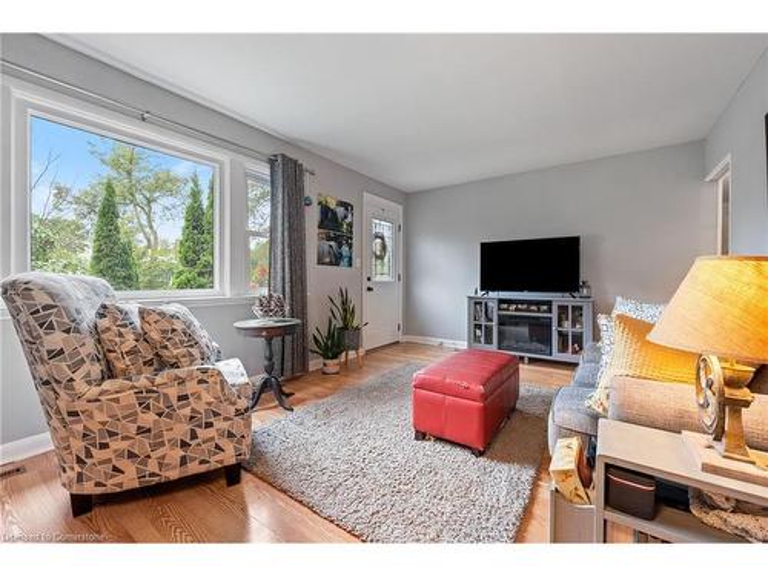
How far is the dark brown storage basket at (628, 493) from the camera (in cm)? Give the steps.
Edges: (607, 467), (652, 518)
True span ≈ 18.5 cm
Apparent span = √((652 - 607)² + (518 - 467)²) = 68 px
Focal length ≈ 320 px
Distance = focal length × true span / apparent span = 320 × 18.5 / 68 = 87.1 cm
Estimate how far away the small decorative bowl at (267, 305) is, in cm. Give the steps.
Edges: (251, 307), (287, 307)
True span ≈ 28.0 cm
Apparent span = 287 - 251 = 36 px
Distance = focal length × true span / apparent span = 320 × 28.0 / 36 = 248.9 cm
